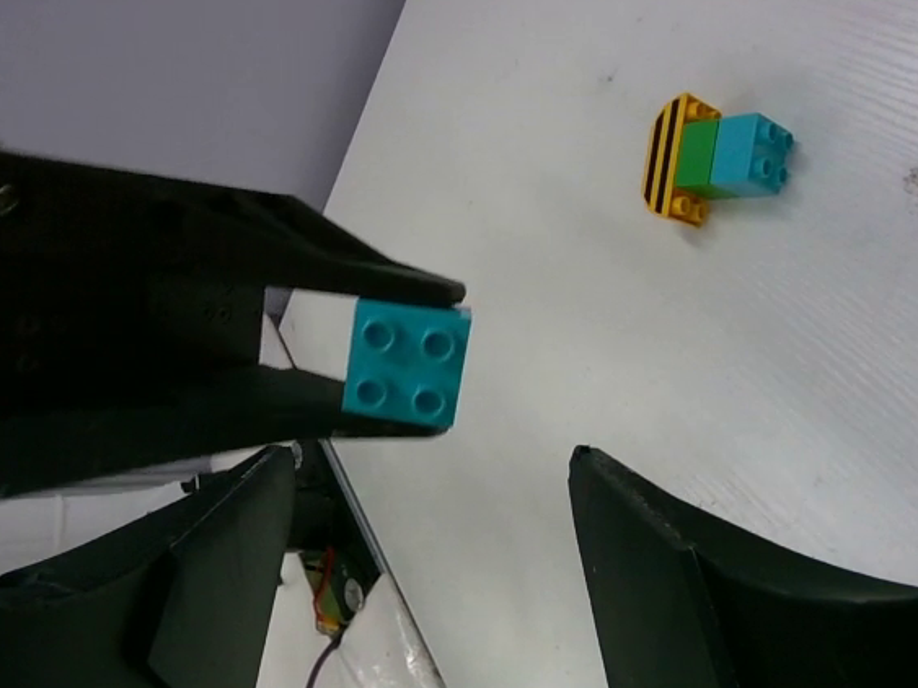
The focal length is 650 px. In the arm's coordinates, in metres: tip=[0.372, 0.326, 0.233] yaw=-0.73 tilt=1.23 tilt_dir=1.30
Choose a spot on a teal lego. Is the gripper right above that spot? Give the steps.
Teal lego: at (405, 374)
Going straight down, the gripper lands at: (832, 458)
Gap right in the picture ≈ -0.019 m
Gap up in the picture ≈ 0.022 m
Picture right, in the arm's axes = (cos(yaw), sin(yaw)) = (cos(-0.73), sin(-0.73)) = (0.745, -0.667)
Picture up, in the arm's axes = (-sin(yaw), cos(yaw)) = (0.667, 0.745)
Move = gap right × picture right + gap up × picture up = -0.019 × (0.745, -0.667) + 0.022 × (0.667, 0.745) = (0.001, 0.029) m
Goal = tip + move = (0.372, 0.326) + (0.001, 0.029) = (0.373, 0.355) m
Length of the move = √(0.001² + 0.029²) = 0.029 m
Lined up (within 0.02 m)? 0.029 ≥ 0.02, so no
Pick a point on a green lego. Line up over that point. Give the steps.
Green lego: at (698, 134)
Going straight down, the gripper lands at: (832, 458)
Gap right in the picture ≈ -0.032 m
Gap up in the picture ≈ 0.159 m
Picture right, in the arm's axes = (cos(yaw), sin(yaw)) = (cos(-0.73), sin(-0.73)) = (0.745, -0.667)
Picture up, in the arm's axes = (-sin(yaw), cos(yaw)) = (0.667, 0.745)
Move = gap right × picture right + gap up × picture up = -0.032 × (0.745, -0.667) + 0.159 × (0.667, 0.745) = (0.082, 0.140) m
Goal = tip + move = (0.372, 0.326) + (0.082, 0.140) = (0.454, 0.466) m
Length of the move = √(0.082² + 0.140²) = 0.162 m
Lined up before the move (within 0.02 m)? 0.162 ≥ 0.02, so no
